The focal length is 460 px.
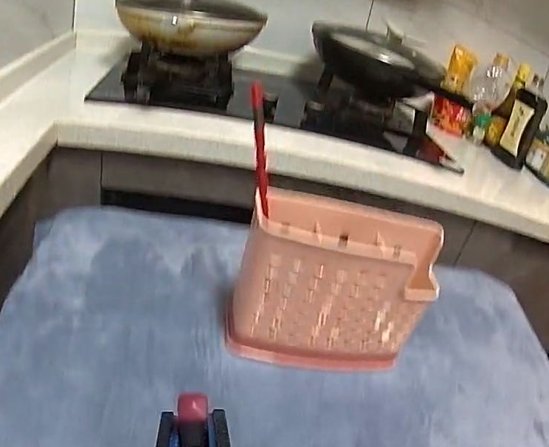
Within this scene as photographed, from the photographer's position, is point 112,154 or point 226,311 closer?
point 226,311

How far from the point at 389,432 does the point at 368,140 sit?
615 mm

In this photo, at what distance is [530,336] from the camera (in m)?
0.584

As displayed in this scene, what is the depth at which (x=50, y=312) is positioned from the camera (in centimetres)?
39.8

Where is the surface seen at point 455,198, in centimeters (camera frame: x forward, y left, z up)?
(80.5, -34.0, 5.7)

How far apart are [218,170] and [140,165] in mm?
128

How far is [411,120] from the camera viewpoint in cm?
105.7

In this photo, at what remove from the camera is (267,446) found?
13.52 inches

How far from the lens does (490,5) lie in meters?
1.156

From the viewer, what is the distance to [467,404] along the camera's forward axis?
1.446ft

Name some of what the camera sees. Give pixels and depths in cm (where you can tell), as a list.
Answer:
- blue mat [81, 343]: 37.8 cm
- red chopstick [193, 410]
- pink basket [332, 299]: 38.7 cm

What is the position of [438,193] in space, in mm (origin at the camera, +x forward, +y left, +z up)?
(796, -301, 62)

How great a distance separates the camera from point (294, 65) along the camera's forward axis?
47.42 inches

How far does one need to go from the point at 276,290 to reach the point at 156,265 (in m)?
0.176

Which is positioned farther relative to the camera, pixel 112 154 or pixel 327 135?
pixel 327 135

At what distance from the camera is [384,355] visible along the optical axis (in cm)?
44.6

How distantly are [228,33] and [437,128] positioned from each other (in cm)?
65.3

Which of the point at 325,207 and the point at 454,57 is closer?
the point at 325,207
